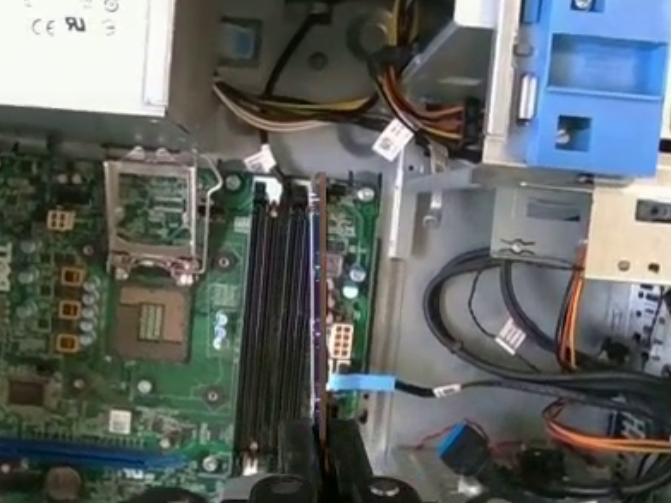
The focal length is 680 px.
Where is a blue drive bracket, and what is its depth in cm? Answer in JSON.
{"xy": [598, 31], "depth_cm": 21.0}
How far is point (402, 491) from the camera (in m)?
0.120
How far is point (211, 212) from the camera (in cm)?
35.9
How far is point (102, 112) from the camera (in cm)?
22.7
